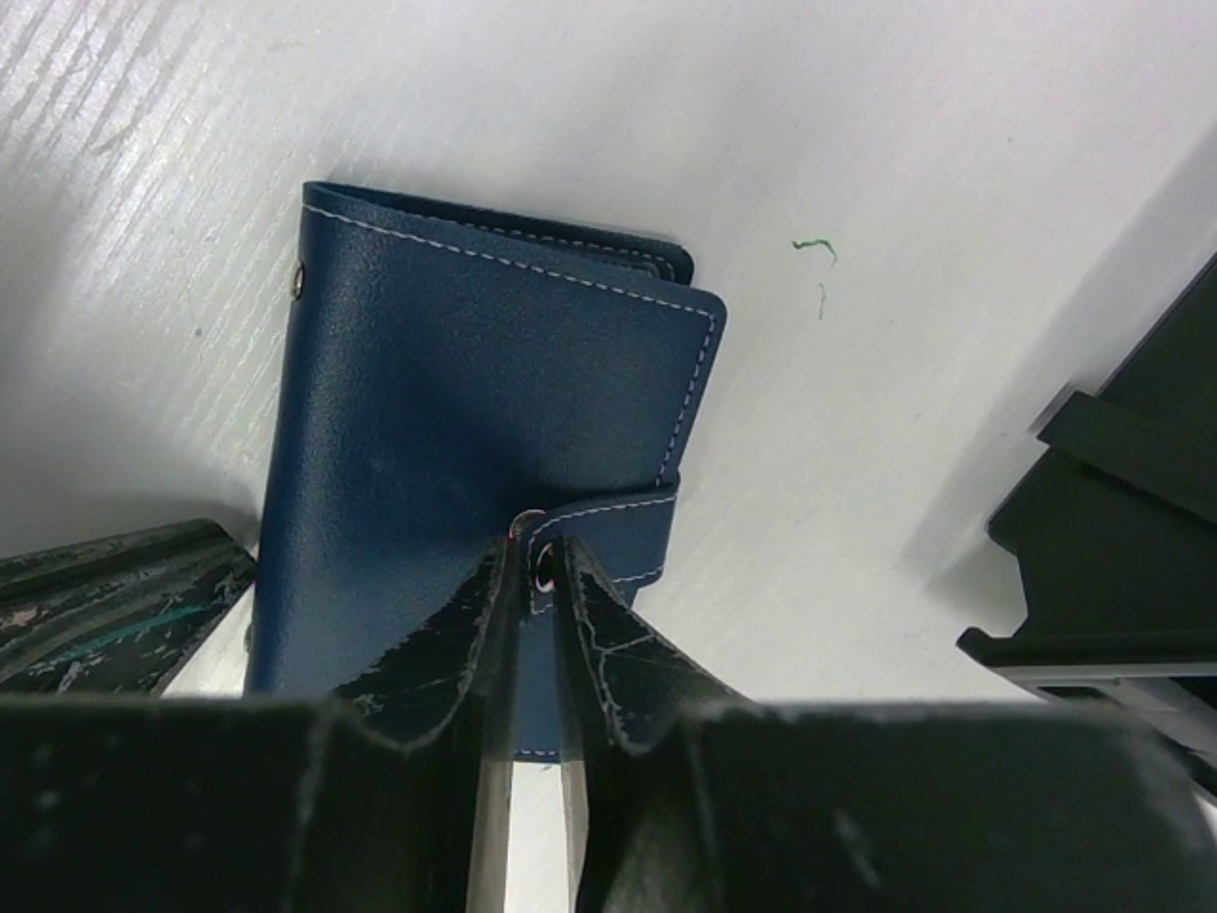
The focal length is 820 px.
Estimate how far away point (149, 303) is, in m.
0.14
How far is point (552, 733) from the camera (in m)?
0.17
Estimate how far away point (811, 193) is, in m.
0.16
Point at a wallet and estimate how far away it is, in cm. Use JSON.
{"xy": [497, 356], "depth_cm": 14.5}
